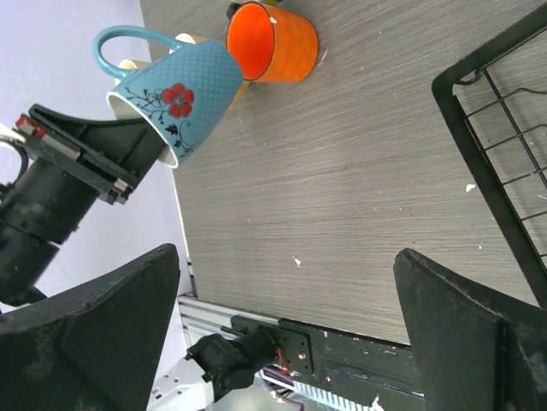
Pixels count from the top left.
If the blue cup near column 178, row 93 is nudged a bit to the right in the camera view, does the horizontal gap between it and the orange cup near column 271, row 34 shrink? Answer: Yes
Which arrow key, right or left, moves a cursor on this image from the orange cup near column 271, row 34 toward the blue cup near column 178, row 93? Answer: Left
